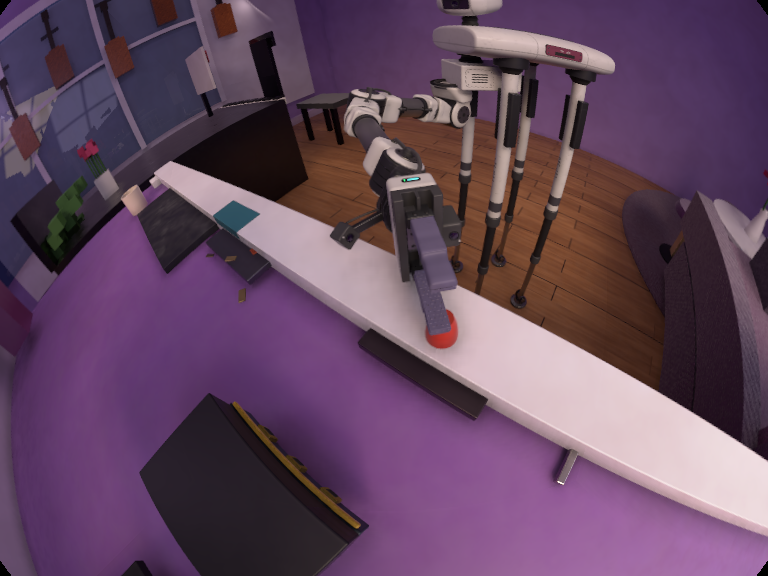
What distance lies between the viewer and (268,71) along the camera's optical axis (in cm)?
185.2

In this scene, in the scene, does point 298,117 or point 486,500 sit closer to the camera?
point 486,500

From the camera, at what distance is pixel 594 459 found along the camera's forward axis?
0.20m

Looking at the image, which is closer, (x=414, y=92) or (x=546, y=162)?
(x=546, y=162)

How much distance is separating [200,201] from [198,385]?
489 mm

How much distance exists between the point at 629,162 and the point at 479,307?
3.77 m

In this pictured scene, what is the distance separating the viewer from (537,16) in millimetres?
1760

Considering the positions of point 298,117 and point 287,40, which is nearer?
point 287,40

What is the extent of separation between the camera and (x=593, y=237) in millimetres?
1694

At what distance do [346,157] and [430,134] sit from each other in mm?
1059

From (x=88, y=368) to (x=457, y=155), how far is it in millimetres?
3021

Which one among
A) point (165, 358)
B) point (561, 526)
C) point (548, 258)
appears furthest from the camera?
point (548, 258)

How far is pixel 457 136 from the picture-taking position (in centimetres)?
290.6

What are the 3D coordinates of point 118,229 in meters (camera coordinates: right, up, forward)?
(-1.011, 0.223, 0.728)

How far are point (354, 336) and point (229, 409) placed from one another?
0.18 meters

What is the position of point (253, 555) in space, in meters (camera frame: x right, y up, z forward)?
(-0.097, -0.199, 0.127)

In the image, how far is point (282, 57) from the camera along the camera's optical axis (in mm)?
3120

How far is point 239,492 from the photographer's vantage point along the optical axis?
0.527 feet

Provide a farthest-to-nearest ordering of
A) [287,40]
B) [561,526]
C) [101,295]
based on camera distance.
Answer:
[287,40] → [101,295] → [561,526]

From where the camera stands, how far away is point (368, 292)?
34.7cm

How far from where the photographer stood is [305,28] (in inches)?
122.98

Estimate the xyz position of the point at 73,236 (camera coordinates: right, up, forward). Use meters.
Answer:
(-2.363, 0.392, 1.193)

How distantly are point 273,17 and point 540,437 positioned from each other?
16.592ft
